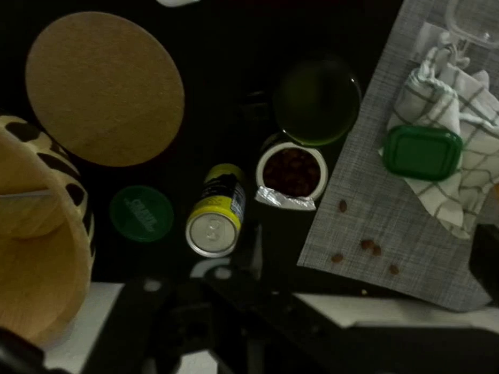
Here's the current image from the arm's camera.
The real-world width of the yellow-black can at column 215, row 218 is close to 5.0 centimetres.
The yellow-black can at column 215, row 218 and the wooden bowl at column 18, row 238 differ in depth, and the closer of them is the yellow-black can.
